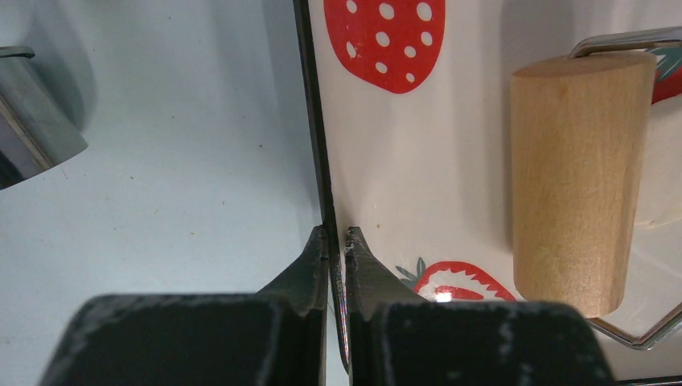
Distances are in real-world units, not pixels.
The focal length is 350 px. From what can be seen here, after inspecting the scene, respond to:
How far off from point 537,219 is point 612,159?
0.100 ft

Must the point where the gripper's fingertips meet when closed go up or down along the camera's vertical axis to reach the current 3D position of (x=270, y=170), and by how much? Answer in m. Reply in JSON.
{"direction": "up", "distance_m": 0.029}

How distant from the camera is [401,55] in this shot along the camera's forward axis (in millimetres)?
130

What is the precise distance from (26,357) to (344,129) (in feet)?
0.704

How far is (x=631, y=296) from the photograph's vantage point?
0.181 meters

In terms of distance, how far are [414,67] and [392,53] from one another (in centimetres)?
1.0

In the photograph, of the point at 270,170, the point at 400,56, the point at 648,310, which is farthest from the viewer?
the point at 648,310

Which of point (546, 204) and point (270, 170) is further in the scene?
point (270, 170)

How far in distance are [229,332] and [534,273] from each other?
13.5cm

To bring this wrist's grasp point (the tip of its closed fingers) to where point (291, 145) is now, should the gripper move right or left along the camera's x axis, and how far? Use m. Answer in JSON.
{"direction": "left", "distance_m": 0.020}

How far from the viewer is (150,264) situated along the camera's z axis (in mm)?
167

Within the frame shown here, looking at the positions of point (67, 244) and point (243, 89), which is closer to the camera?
point (243, 89)

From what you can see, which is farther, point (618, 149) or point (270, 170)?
point (270, 170)

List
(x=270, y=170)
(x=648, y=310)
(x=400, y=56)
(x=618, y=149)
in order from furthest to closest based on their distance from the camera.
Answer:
(x=648, y=310), (x=270, y=170), (x=400, y=56), (x=618, y=149)

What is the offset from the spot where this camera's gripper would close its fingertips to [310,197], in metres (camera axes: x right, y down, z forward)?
(-0.013, -0.017, 0.007)

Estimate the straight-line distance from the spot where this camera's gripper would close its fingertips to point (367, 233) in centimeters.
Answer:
1.6

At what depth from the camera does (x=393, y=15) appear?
0.124m

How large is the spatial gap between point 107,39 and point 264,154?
0.233 feet

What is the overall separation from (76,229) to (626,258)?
9.07 inches

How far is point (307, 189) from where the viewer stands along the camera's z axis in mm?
154

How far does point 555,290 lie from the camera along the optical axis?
131mm

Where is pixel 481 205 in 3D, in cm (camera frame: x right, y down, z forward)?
(6.2, 0.5, 15.6)

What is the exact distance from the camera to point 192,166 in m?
0.149

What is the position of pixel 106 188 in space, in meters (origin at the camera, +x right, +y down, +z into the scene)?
(-0.105, -0.002, 0.152)

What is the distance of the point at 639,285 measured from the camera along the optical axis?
0.587 feet

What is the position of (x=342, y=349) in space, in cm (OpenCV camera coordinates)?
(-0.1, 8.0, 17.6)

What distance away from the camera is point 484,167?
148mm
